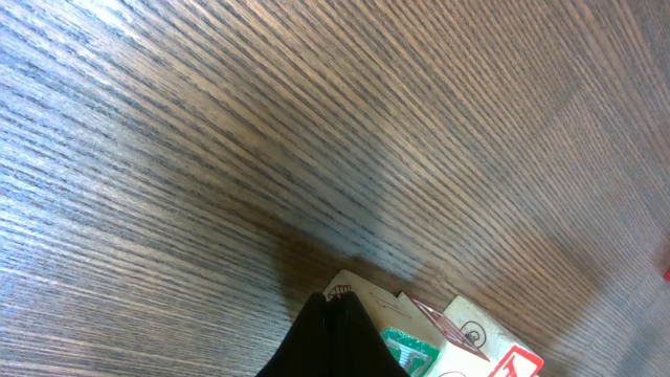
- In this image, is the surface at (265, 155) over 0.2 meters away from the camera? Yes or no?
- no
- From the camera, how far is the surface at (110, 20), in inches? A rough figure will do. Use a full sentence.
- Measured from the camera, the surface at (110, 20) is 3 inches away.
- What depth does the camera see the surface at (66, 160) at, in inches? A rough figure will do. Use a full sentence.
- The surface at (66, 160) has a depth from the camera of 3 inches.
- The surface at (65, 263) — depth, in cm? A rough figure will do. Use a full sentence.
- Along the camera's viewing axis, the surface at (65, 263) is 9 centimeters out.
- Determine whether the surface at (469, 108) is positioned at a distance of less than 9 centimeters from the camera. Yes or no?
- no
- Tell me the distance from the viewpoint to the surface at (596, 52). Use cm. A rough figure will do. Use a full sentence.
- Measured from the camera, the surface at (596, 52) is 13 centimeters away.
